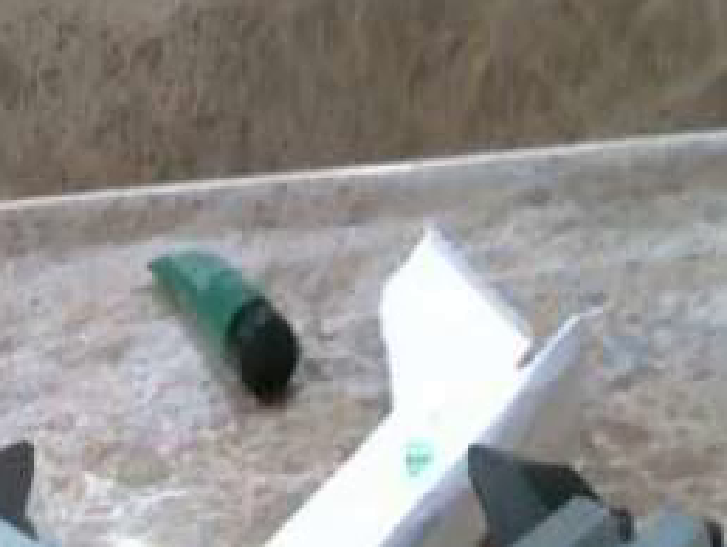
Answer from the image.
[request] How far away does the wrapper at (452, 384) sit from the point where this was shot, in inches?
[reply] around 12.1 in
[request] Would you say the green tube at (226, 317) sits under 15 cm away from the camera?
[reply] no
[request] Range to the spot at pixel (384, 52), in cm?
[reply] around 47.0 cm
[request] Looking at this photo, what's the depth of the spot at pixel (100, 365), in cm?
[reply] around 36.9 cm
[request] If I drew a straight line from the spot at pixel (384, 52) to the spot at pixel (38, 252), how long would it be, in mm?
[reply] around 191 mm
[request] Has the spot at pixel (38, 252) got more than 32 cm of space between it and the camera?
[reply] yes
